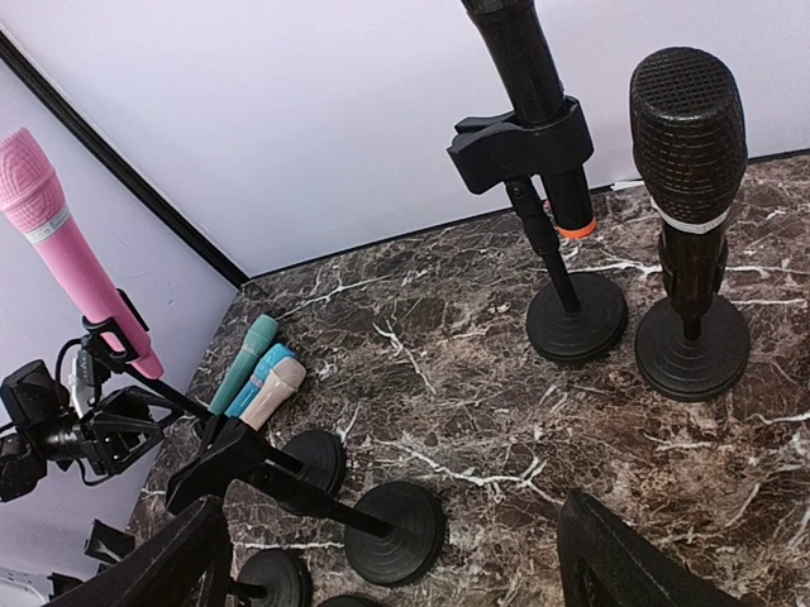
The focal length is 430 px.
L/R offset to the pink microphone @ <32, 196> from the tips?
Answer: Left 22.4 cm
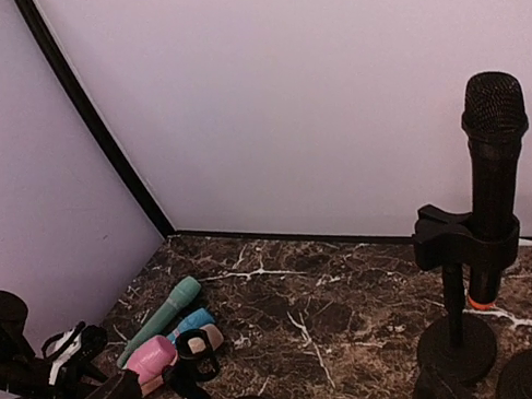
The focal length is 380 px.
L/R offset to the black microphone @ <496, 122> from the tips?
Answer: Right 14.3 cm
